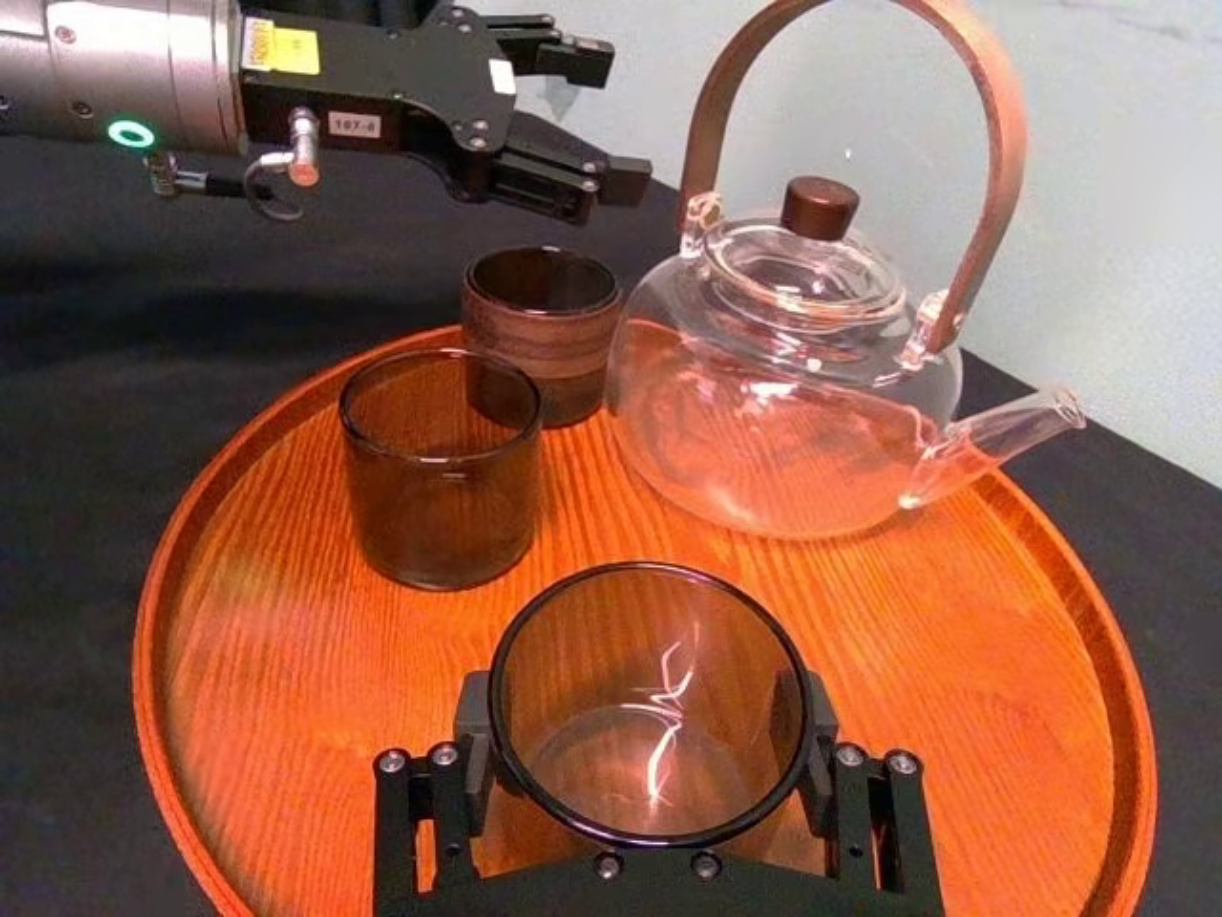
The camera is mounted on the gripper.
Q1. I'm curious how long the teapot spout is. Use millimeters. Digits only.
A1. 60

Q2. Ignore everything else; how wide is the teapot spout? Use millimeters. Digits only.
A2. 21

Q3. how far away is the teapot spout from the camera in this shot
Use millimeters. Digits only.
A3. 266

